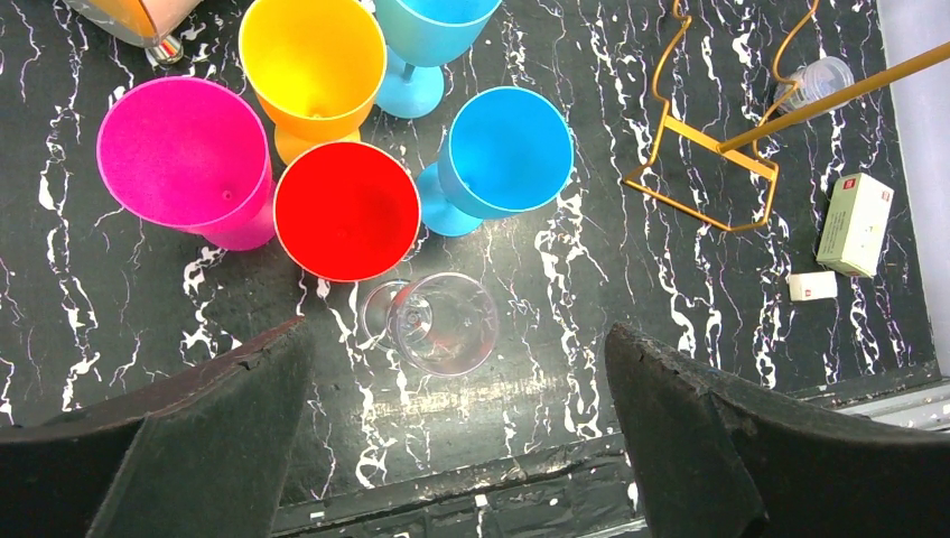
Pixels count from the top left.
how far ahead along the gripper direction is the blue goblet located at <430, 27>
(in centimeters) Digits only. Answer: 23.4
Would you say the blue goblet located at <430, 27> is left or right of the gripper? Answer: left
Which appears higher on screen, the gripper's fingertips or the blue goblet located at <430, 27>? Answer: the blue goblet located at <430, 27>
